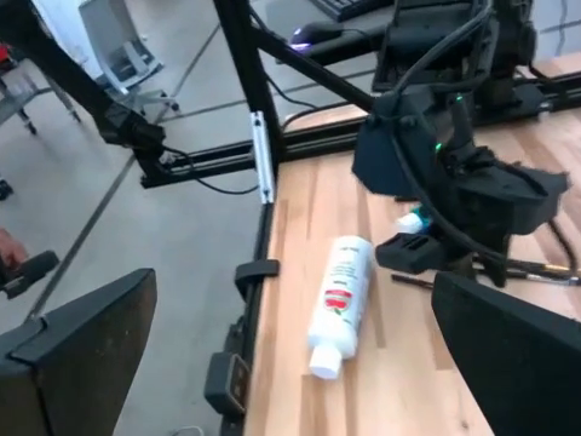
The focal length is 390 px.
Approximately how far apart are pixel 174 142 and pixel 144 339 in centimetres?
292.6

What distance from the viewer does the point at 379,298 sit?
0.454 m

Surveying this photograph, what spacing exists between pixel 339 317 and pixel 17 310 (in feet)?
6.964

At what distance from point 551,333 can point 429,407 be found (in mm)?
330

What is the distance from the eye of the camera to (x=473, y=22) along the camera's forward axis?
0.292 m

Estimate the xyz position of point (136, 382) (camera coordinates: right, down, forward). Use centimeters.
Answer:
(-59.0, 62.6, 144.4)

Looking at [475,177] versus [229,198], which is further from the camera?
[229,198]

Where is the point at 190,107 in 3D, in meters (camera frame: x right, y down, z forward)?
(-0.825, -0.910, 3.169)

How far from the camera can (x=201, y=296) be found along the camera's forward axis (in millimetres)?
1699

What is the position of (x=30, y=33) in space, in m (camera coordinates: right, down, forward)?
(-0.370, -0.264, 0.528)

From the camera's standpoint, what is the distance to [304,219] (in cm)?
58.6

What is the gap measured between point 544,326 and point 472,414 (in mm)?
326

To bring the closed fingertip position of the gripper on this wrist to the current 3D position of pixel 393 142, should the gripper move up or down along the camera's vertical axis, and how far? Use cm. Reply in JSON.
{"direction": "up", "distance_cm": 7.3}

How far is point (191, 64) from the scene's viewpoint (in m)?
3.832

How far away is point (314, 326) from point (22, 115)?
4562 millimetres

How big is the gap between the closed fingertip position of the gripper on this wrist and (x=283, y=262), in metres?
0.423

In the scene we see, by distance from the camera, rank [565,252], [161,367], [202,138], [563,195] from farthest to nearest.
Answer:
1. [202,138]
2. [161,367]
3. [563,195]
4. [565,252]

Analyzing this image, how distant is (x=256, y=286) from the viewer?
1.677 feet

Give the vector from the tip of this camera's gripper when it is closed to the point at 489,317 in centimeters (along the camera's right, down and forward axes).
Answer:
(4.1, 0.2, -2.2)

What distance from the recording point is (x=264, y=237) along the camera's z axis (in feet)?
1.897

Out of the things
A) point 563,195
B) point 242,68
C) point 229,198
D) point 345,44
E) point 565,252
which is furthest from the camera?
point 229,198

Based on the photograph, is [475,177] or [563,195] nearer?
[475,177]

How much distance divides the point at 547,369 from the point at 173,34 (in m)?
4.812

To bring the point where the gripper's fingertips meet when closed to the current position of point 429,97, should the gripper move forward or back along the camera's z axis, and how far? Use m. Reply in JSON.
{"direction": "forward", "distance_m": 0.180}

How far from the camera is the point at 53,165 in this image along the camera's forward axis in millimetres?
3152

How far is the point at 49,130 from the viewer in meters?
3.797

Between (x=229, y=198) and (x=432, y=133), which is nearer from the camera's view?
(x=432, y=133)
